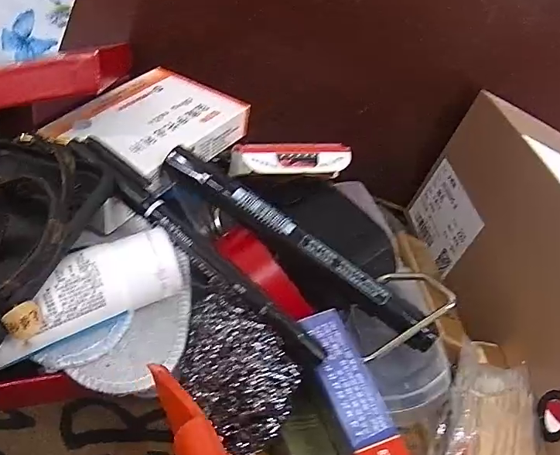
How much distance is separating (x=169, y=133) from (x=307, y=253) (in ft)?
0.299

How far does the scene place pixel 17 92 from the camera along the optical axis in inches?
8.94

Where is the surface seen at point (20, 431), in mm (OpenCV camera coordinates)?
(-98, 75, 191)

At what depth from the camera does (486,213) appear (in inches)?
13.58

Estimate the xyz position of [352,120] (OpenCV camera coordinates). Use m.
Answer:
(0.052, -0.077, 0.406)

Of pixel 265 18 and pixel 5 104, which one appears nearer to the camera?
pixel 5 104

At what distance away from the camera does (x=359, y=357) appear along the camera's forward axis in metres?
0.216

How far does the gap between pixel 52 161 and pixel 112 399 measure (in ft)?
0.330

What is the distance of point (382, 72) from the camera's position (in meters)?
0.387

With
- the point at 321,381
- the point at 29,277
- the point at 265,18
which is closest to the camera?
the point at 29,277

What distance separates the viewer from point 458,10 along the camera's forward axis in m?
0.366

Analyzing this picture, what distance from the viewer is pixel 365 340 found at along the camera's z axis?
9.08 inches

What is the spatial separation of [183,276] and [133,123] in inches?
3.61

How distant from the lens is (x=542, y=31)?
37.9 centimetres

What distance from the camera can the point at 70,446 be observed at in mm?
195

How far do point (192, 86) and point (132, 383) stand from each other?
176 millimetres

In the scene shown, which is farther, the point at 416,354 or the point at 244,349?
the point at 416,354

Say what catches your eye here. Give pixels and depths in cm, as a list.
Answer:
- dark board (359, 1): 35.7 cm
